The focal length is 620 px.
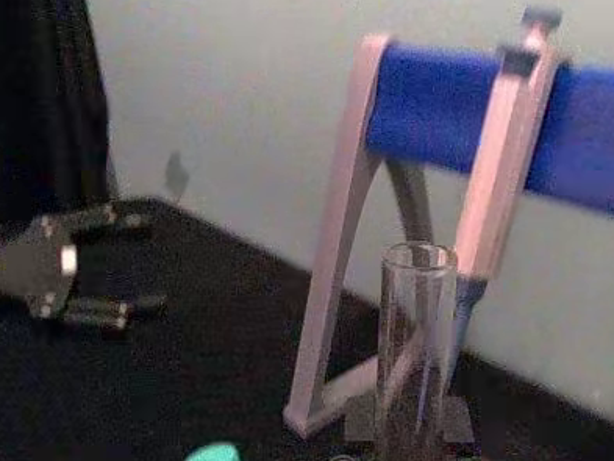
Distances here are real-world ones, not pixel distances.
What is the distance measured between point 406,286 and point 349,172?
0.275 metres

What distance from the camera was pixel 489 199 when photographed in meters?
0.295

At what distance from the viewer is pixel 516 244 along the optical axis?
468mm

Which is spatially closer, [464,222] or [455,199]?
[464,222]

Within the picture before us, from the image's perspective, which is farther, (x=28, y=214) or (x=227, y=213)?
(x=28, y=214)

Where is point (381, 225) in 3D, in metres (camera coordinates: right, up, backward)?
(0.073, 0.005, -0.586)

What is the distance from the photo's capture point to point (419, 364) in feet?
0.440

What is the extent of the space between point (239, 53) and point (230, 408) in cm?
39.2

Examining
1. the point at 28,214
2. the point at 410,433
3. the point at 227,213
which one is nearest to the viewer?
the point at 410,433

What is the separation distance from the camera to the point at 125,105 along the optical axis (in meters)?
0.939

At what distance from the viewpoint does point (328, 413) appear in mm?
449

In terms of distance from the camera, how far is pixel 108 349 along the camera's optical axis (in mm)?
558

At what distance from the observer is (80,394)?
499 millimetres

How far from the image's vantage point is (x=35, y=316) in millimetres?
379

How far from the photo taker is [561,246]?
43.8 centimetres

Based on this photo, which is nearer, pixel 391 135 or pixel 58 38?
pixel 391 135

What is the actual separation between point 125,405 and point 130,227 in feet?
0.458

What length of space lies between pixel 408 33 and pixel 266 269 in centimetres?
31.4

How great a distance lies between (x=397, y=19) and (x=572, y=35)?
15.8 centimetres

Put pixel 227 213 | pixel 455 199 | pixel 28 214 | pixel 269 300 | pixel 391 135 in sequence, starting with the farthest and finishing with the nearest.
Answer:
1. pixel 28 214
2. pixel 227 213
3. pixel 269 300
4. pixel 455 199
5. pixel 391 135

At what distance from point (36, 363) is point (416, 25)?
42.0cm

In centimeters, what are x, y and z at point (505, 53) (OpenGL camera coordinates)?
(9.4, 8.4, -28.0)

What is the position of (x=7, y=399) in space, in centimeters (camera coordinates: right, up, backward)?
(-22.7, -12.8, -49.7)
